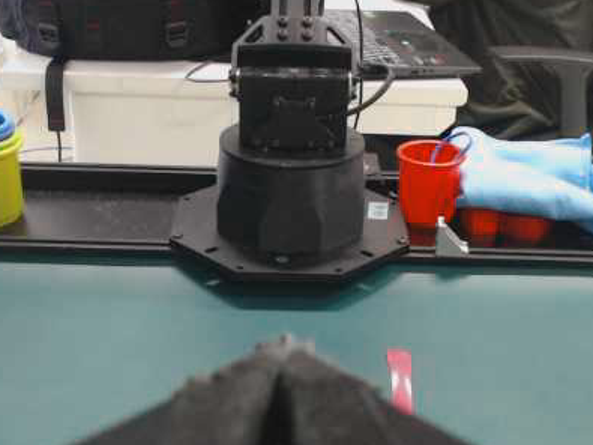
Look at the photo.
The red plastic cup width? About 5.4 centimetres.
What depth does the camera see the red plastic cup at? About 84.3 centimetres.
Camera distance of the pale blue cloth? About 84.9 centimetres.
